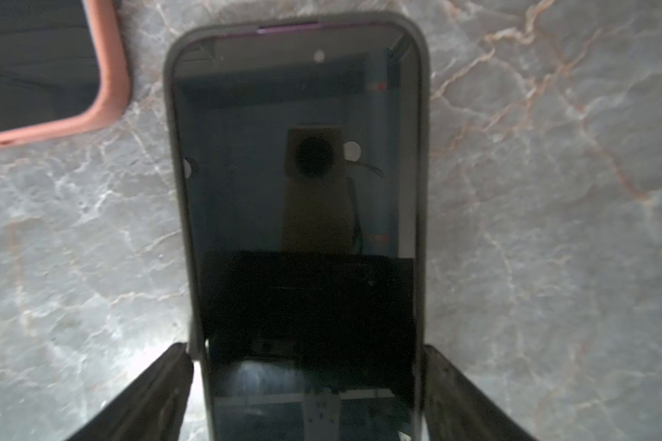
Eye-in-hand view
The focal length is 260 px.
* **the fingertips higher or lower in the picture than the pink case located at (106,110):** Lower
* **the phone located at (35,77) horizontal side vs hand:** Left
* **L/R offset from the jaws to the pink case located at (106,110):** Left 6 centimetres
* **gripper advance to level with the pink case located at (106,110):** 2 centimetres
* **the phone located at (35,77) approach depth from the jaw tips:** 2 centimetres
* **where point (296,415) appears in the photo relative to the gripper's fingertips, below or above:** Below
